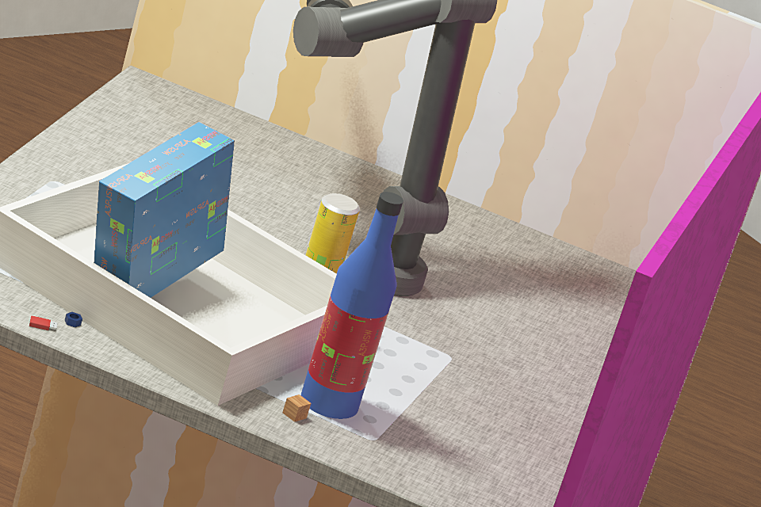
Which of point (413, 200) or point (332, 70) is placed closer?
point (413, 200)

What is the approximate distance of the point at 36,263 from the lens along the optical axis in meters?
3.821

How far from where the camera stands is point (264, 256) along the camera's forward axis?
3.978m

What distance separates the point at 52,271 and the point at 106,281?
0.293 ft

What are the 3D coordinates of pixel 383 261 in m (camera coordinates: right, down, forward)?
(0.003, 0.010, 3.669)

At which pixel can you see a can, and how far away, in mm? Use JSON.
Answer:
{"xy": [333, 230], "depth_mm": 3977}

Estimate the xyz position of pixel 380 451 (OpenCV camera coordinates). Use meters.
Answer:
(0.000, 0.248, 3.711)

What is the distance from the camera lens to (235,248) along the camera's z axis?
400.4 centimetres

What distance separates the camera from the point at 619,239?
14.258 feet

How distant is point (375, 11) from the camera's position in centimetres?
394.0

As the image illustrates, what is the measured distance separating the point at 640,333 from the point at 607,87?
0.815m

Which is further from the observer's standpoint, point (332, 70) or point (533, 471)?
point (332, 70)

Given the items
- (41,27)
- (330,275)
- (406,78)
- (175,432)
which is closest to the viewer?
(330,275)

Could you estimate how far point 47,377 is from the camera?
15.635 ft

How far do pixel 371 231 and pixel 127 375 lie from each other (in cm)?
35.7

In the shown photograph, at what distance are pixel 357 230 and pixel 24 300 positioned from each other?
60.6 cm

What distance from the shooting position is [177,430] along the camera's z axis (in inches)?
185.84

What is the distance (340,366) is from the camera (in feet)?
12.194

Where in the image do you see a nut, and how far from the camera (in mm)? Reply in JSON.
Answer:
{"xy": [73, 319], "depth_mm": 3775}
